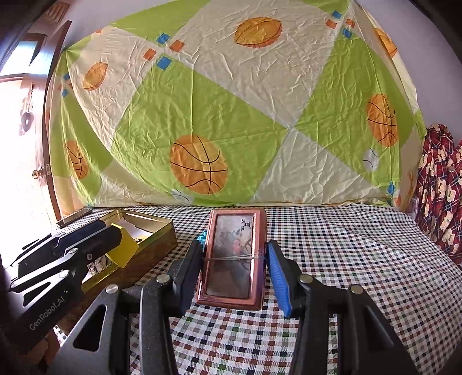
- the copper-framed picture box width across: 3.9 cm.
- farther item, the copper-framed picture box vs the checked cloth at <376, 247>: The checked cloth.
